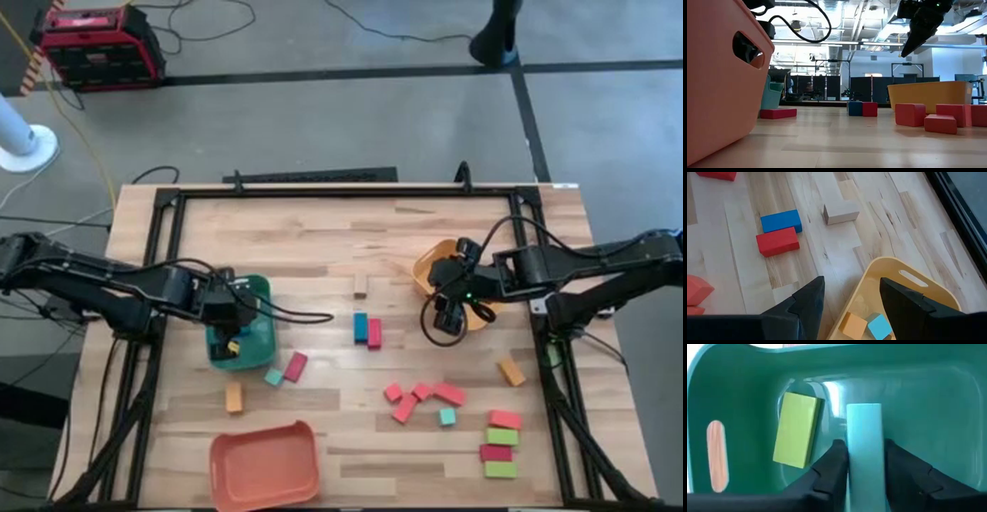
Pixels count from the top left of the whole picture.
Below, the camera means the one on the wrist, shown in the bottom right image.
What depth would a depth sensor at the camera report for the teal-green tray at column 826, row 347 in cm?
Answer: 13.8 centimeters
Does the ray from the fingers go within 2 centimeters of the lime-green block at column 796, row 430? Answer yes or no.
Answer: no
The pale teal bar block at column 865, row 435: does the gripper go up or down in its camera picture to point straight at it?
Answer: up
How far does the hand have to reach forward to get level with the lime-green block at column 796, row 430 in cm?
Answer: 6.6 centimeters
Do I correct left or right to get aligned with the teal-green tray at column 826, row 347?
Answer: left
